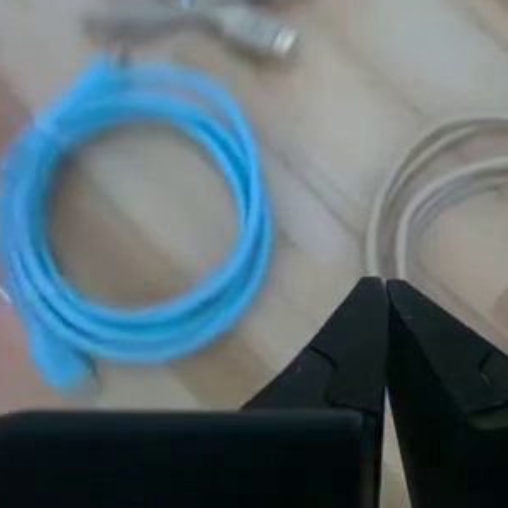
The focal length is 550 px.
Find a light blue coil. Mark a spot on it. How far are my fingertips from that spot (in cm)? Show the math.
Where the fingertips would meet: pixel (386, 300), depth: about 10.9 cm
Light blue coil: pixel (83, 329), depth: about 25.2 cm
Forward = object depth - fingertip depth = 25.2 - 10.9 = 14.3 cm
Right of the fingertips: about -12.6 cm
Down from the fingertips: about 3.8 cm
Straight-line distance = sqrt(forward^2 + right^2 + down^2) = sqrt(14.3^2 + (-12.6)^2 + 3.8^2) = 19.4 cm
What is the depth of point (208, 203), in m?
0.278
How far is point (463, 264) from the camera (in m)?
0.275
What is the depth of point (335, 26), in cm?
29.7
